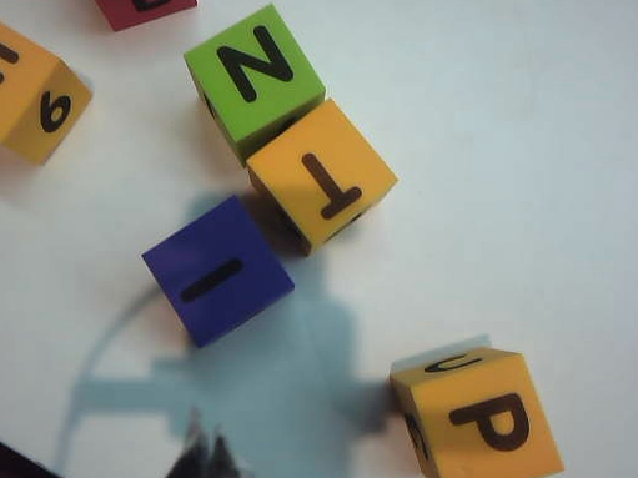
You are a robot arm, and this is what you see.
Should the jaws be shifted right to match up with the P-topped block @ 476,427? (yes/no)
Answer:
Yes.
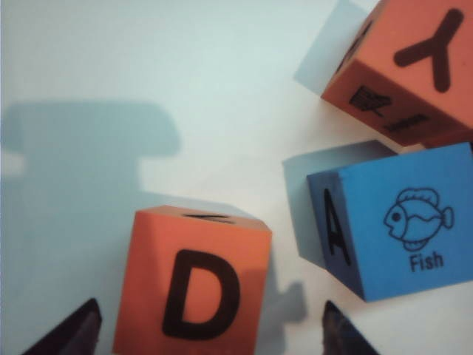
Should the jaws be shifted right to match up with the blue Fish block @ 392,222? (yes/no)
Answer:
Yes.
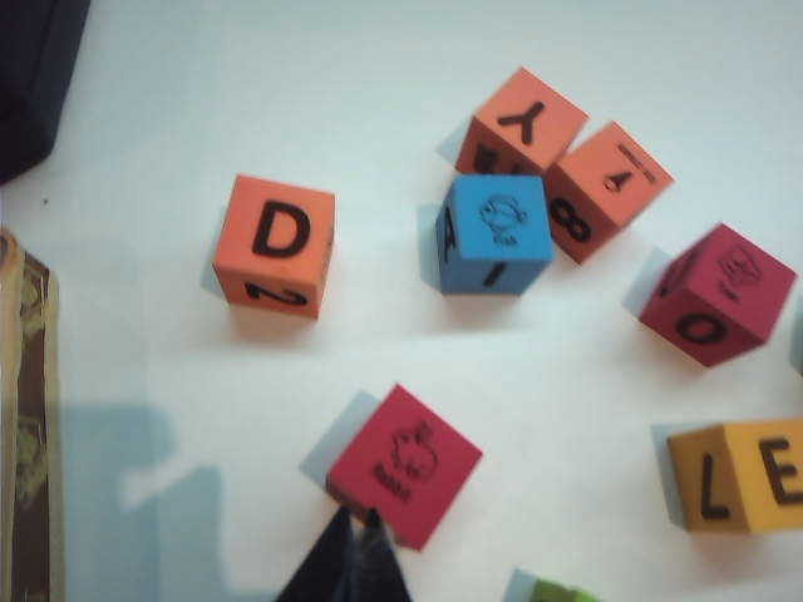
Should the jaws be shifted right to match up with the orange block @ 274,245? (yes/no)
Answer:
No.
